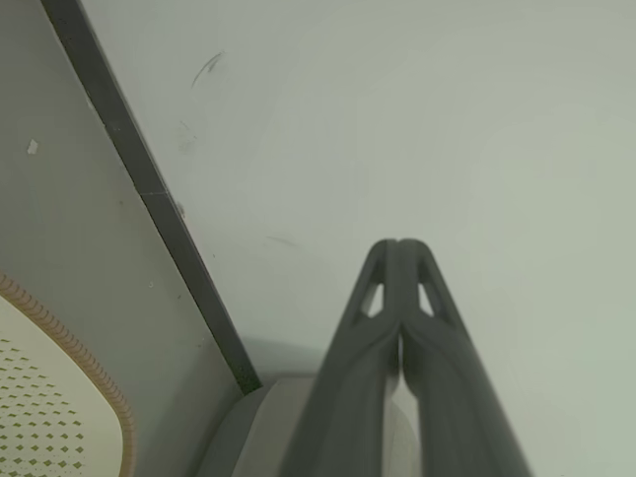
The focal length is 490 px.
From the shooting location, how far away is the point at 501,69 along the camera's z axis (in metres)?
0.495

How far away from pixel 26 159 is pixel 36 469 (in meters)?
0.325

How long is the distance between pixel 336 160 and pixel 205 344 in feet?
1.462

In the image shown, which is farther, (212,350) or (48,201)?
(212,350)

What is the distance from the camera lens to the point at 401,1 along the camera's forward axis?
47.9 cm

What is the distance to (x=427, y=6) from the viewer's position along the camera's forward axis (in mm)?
474

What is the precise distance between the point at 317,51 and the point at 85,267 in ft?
1.333

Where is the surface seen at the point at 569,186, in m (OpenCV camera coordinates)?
(0.313, -0.062, 0.557)

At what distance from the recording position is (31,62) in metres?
0.597

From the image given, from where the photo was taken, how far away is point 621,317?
0.624 m

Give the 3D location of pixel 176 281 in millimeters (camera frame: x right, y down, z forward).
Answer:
(-223, 68, 847)

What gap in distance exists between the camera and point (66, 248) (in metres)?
0.650

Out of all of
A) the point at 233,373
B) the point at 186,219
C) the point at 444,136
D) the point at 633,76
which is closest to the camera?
the point at 633,76

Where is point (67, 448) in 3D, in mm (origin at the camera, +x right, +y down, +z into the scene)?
(-218, 185, 485)

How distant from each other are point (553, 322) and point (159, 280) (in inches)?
23.76

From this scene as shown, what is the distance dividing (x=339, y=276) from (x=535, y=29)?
0.455 metres

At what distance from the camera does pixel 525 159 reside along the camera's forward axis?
0.557 meters

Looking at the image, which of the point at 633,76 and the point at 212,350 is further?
the point at 212,350

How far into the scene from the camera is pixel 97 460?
47.6cm

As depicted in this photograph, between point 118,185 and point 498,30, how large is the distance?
1.806 feet

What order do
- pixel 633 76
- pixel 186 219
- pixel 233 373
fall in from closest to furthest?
pixel 633 76
pixel 186 219
pixel 233 373

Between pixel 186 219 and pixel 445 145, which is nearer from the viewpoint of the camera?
pixel 445 145

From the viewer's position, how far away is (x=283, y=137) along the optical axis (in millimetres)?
627
